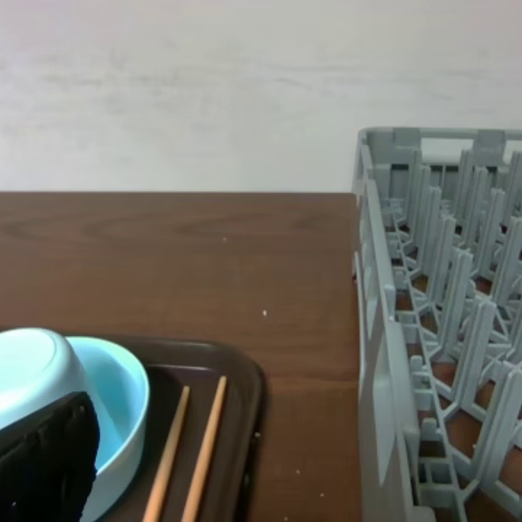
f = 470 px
Query: Suppose the white cup at (15, 371) was the goal and the gripper had been traveling to the left as the camera sees it. Has it overshot or stopped short? Format: JSON
Result: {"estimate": "stopped short"}
Query: The black tray at (181, 363) should sit in the middle of the final image. Trimming is not allowed, only adding canvas: which side, right or left? Format: JSON
Result: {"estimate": "left"}
Query: Using clock directions with 12 straight ahead, is the white cup at (15, 371) nearer 9 o'clock or 3 o'clock for someone behind the camera facing the same way? Format: JSON
Result: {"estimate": "9 o'clock"}
